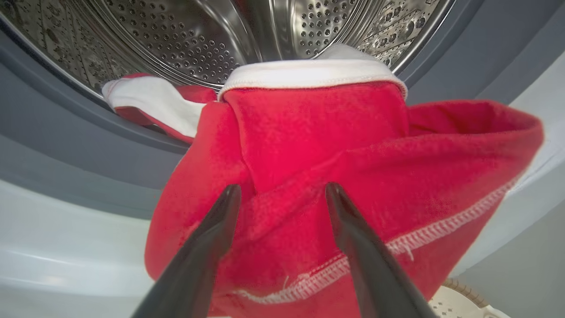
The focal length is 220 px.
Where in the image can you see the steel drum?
(199,39)

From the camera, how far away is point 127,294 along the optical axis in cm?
17.3

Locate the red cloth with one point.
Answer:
(308, 145)

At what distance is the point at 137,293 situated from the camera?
0.177m

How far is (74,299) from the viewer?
154mm
